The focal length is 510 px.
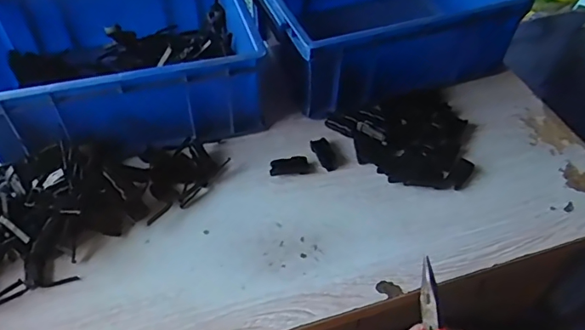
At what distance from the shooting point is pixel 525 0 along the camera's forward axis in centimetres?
68.8

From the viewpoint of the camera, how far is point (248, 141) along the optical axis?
665 millimetres

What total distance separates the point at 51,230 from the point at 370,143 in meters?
0.382

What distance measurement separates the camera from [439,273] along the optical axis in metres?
0.540

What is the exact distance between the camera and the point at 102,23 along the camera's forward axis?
757mm

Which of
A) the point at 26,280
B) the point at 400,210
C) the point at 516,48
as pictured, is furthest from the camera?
the point at 516,48

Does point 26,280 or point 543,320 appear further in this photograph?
point 543,320

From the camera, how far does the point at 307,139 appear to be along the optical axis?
2.184 feet

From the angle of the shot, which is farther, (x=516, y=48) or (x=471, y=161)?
(x=516, y=48)

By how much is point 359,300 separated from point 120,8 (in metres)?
0.543

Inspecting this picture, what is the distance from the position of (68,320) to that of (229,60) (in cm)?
32.0

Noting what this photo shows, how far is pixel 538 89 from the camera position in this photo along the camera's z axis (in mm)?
1001

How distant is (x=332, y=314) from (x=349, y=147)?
0.762 ft

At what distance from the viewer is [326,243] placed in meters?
0.566

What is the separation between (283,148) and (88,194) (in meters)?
0.242

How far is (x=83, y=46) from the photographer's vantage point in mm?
779

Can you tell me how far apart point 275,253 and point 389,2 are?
21.73 inches

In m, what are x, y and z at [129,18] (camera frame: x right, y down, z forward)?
(-0.245, -0.221, 0.762)

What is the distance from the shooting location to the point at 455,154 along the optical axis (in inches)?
25.65

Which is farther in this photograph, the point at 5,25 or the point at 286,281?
the point at 5,25

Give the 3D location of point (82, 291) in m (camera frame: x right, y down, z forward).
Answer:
(-0.216, 0.130, 0.520)

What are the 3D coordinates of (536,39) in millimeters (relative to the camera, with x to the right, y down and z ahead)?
(473, -244, 983)

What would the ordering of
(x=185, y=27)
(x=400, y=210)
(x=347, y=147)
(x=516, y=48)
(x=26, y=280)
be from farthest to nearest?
(x=516, y=48) > (x=185, y=27) > (x=347, y=147) > (x=400, y=210) > (x=26, y=280)
